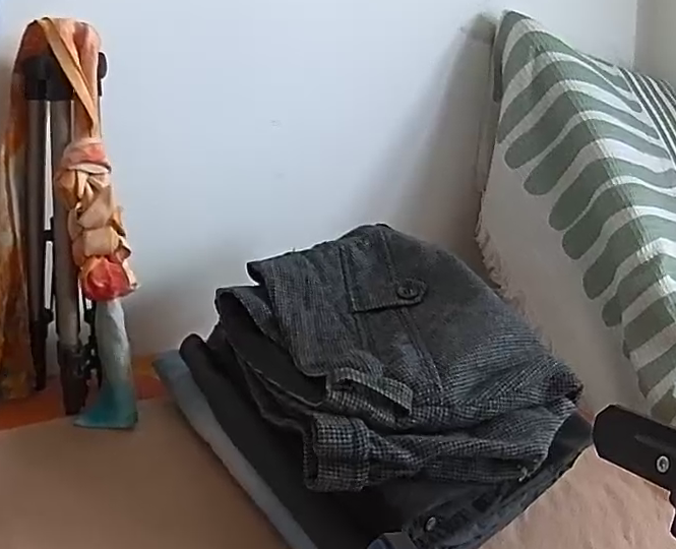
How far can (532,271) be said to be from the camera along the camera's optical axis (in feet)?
2.445

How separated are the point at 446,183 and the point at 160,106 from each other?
418 mm

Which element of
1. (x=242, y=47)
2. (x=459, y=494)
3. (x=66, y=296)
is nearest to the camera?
(x=459, y=494)

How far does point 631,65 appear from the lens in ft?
3.563

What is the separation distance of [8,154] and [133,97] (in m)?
0.133

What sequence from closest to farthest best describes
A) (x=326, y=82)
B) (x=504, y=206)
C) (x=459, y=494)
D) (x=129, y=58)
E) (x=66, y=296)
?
(x=459, y=494)
(x=66, y=296)
(x=129, y=58)
(x=326, y=82)
(x=504, y=206)

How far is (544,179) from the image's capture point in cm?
73.9

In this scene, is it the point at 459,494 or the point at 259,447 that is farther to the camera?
the point at 259,447

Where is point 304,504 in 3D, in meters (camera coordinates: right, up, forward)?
(-0.017, -0.143, 0.375)

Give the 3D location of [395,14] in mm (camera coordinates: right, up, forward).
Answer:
(83, 298, 685)

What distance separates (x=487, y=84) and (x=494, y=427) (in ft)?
1.870

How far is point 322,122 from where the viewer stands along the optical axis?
667mm

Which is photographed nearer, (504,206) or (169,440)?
(169,440)

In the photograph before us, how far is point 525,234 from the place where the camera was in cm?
75.0

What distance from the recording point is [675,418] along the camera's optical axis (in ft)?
2.027

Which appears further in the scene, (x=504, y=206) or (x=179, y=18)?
(x=504, y=206)

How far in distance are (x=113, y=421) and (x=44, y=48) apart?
0.993 feet

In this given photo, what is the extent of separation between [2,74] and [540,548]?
0.564 metres

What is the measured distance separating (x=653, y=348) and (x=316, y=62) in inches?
18.98

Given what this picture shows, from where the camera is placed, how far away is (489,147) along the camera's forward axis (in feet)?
2.681

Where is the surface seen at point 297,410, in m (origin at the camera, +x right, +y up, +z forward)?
(-0.025, -0.087, 0.399)

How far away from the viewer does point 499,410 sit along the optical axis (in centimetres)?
39.3

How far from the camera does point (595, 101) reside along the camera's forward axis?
2.442 ft
